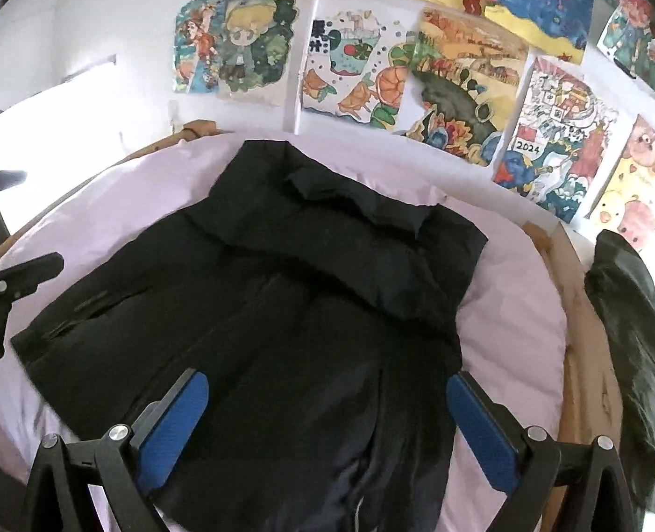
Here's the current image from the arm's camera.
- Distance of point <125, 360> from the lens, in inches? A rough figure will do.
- 8 in
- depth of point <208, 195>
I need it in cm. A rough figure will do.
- 49 cm
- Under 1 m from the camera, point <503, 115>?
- yes
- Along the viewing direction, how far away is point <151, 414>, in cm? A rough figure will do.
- 7 cm
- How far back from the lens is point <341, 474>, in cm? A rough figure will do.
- 18 cm
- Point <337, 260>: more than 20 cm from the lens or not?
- yes
